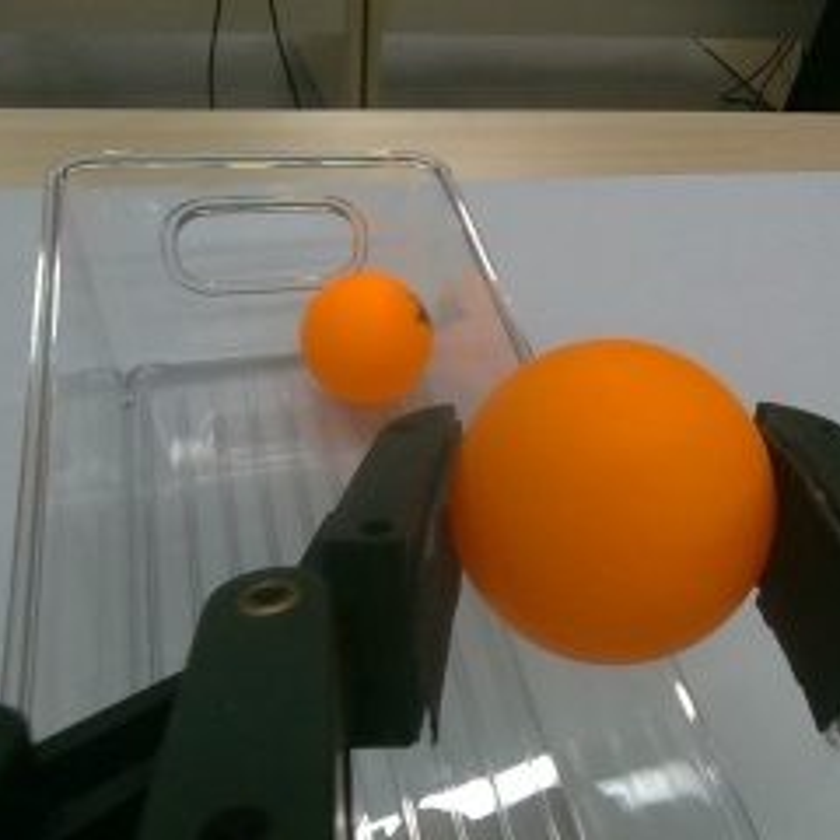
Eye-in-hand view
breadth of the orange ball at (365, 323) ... 38 millimeters
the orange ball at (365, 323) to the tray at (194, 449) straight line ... 64 millimeters
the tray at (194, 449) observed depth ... 226 millimeters
